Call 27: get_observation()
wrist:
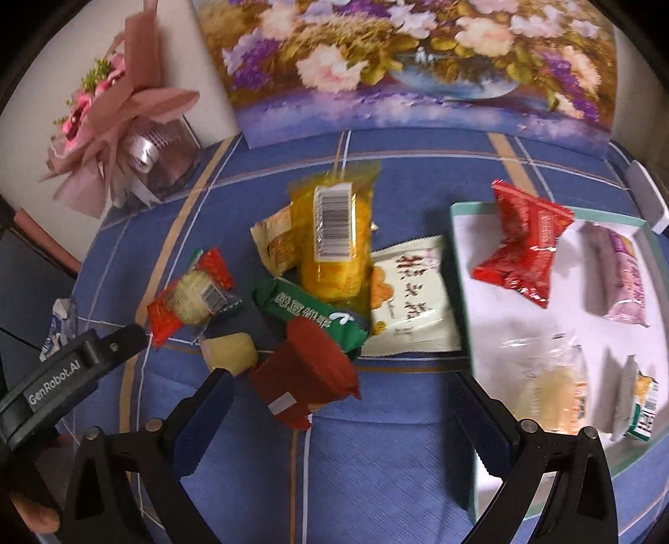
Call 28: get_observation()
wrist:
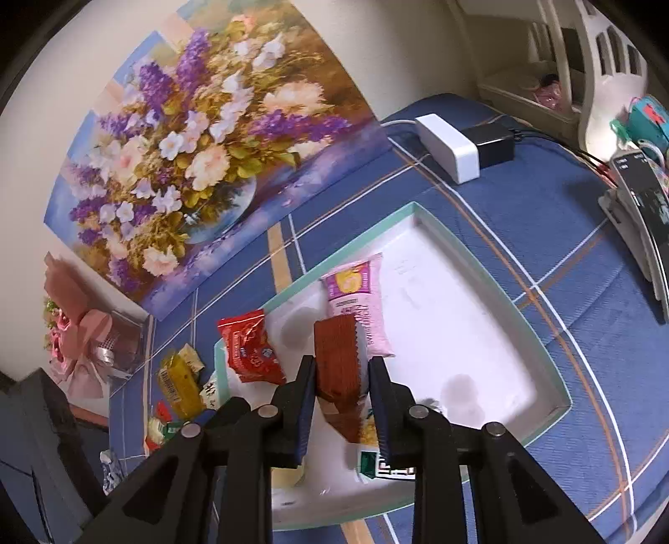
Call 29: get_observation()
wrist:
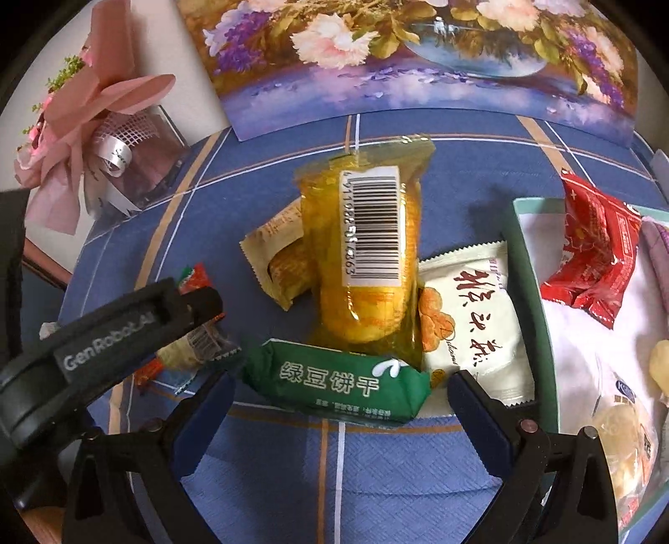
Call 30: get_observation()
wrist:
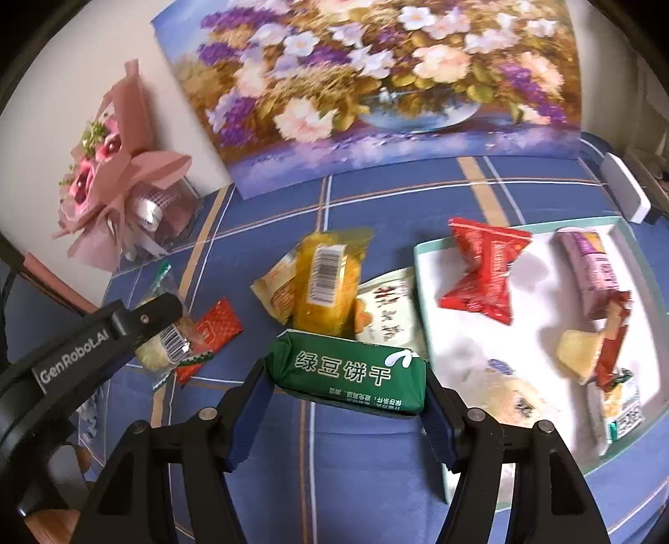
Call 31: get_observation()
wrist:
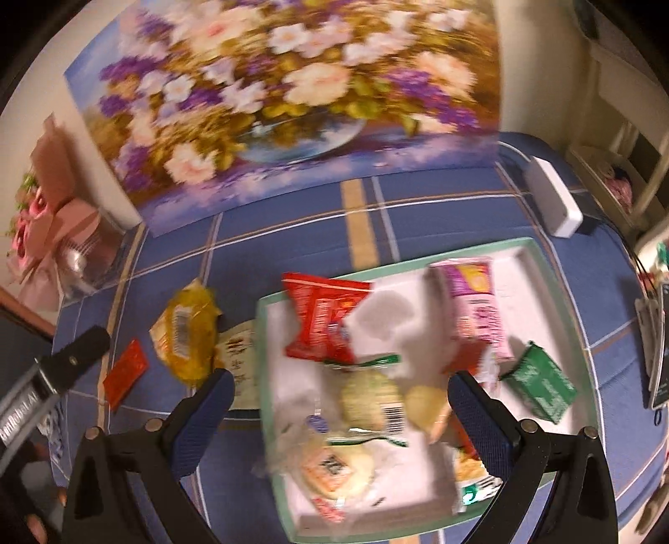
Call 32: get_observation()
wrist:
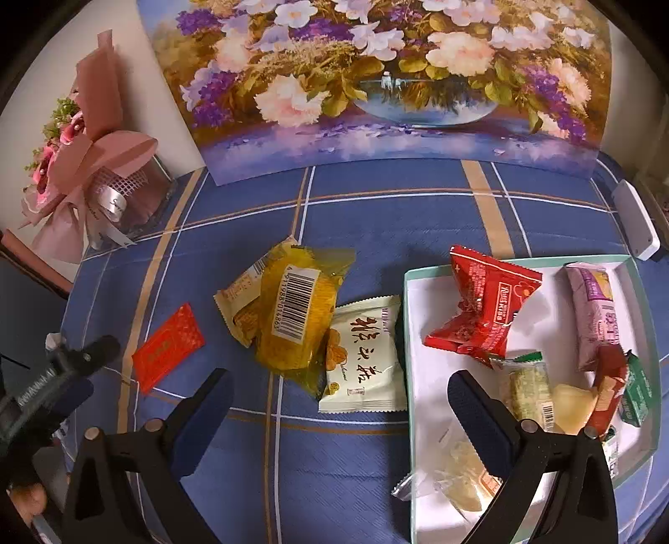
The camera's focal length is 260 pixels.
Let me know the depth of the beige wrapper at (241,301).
0.203 m
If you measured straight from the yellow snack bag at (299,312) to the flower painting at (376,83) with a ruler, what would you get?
0.255 m
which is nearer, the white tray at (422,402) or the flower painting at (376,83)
the white tray
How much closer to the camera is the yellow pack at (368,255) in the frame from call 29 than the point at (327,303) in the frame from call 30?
0.104 m
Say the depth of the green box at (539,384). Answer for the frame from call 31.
0.156 m
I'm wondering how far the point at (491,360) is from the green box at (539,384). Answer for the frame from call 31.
0.073 m
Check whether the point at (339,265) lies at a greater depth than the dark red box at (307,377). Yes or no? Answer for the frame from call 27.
yes
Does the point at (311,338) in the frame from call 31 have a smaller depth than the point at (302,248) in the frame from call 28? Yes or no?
yes
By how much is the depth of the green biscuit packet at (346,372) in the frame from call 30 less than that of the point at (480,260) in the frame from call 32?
0.063 m
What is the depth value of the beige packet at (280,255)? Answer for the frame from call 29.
0.139 m
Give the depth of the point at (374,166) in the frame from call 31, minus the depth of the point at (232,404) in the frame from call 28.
0.171 m
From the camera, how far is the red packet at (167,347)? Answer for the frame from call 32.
0.234 m
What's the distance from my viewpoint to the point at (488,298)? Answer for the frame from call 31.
0.189 m
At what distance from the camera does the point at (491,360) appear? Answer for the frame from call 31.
0.147 m
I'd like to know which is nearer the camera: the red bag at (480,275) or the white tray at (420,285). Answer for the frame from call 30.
the red bag
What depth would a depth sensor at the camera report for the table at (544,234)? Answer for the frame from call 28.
0.184 m
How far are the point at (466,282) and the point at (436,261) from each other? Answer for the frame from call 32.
0.066 m
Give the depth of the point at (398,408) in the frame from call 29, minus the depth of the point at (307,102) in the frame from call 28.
-0.184 m
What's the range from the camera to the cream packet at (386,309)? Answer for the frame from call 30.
0.217 m
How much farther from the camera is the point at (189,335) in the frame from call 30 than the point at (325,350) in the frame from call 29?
0.043 m
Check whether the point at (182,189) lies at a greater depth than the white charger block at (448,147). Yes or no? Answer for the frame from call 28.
yes
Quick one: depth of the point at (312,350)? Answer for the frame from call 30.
0.103 m
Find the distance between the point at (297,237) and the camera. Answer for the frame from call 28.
0.353 m
